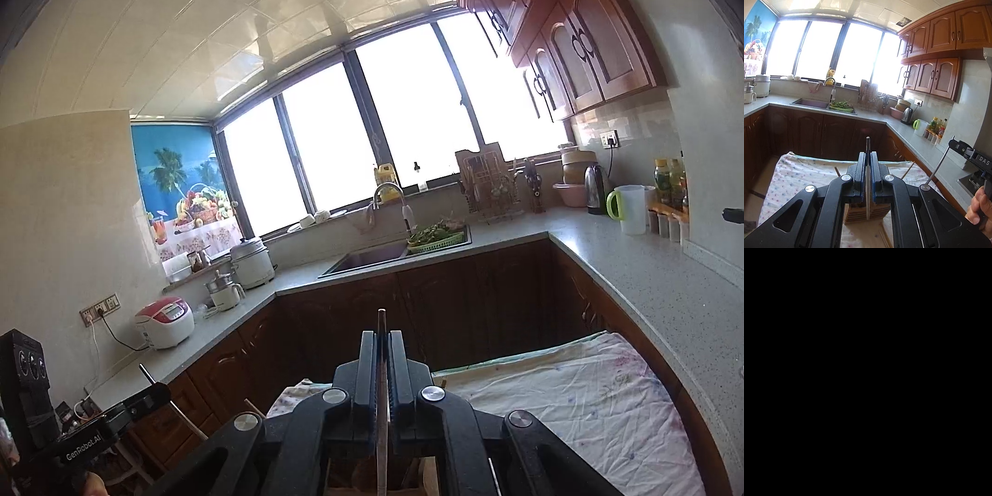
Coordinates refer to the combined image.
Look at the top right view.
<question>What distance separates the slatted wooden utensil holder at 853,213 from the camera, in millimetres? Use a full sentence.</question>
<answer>The slatted wooden utensil holder at 853,213 lies at roughly 243 mm from the camera.</answer>
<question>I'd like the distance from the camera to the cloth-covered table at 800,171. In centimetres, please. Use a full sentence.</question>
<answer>Measured from the camera, the cloth-covered table at 800,171 is 41.3 cm away.</answer>
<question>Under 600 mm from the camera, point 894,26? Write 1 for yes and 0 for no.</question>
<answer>0</answer>
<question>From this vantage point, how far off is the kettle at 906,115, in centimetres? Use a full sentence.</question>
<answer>The camera is separated from the kettle at 906,115 by 148.7 cm.</answer>
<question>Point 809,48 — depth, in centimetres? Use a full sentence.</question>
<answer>From the viewpoint of this photo, point 809,48 is 148.2 cm away.</answer>
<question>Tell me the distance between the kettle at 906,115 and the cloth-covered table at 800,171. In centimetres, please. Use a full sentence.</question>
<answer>The vector from the kettle at 906,115 to the cloth-covered table at 800,171 has a length of 137.5 cm.</answer>
